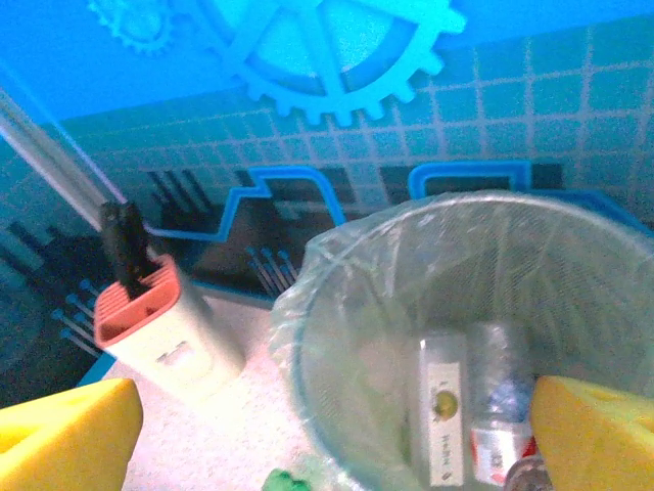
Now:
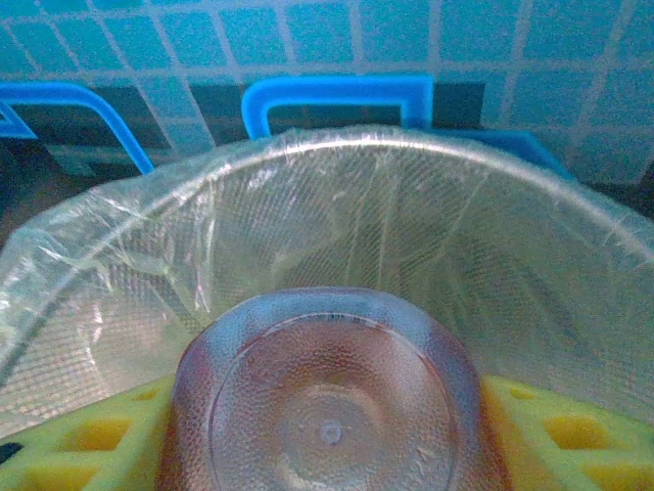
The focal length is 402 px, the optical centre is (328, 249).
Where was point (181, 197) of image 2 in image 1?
[383, 230]
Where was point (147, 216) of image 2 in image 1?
[366, 239]
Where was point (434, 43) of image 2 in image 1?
[530, 144]
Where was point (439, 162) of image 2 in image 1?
[533, 210]
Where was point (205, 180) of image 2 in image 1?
[397, 220]
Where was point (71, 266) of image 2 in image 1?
[334, 262]
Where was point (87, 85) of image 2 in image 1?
[315, 167]
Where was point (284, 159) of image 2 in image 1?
[440, 209]
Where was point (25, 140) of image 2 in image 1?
[263, 198]
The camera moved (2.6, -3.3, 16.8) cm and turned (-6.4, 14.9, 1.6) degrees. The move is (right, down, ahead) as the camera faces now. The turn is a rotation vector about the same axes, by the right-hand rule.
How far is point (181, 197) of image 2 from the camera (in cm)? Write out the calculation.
In image 1: (383, 230)
Lens distortion: small
With the camera's turn undone = (383, 230) rotated by (6.4, -14.9, -1.6) degrees = (277, 184)
Parallax in x = 277 - 181 = 96 px
Pixels from centre = 277 - 328 = -51 px
Depth = (focal length * move right - pixels from centre * move ahead) / parallax = (402 * 2.6 - (-51) * 16.8) / 96 = (1045.2 - (-856.8)) / 96 = 1902 / 96 = 19.8 cm
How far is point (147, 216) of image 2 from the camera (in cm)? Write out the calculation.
In image 1: (366, 239)
Lens distortion: small
With the camera's turn undone = (366, 239) rotated by (6.4, -14.9, -1.6) degrees = (260, 194)
Parallax in x = 260 - 147 = 113 px
Pixels from centre = 260 - 328 = -68 px
Depth = (focal length * move right - pixels from centre * move ahead) / parallax = (402 * 2.6 - (-68) * 16.8) / 113 = (1045.2 - (-1142.4)) / 113 = 2187.6 / 113 = 19.4 cm
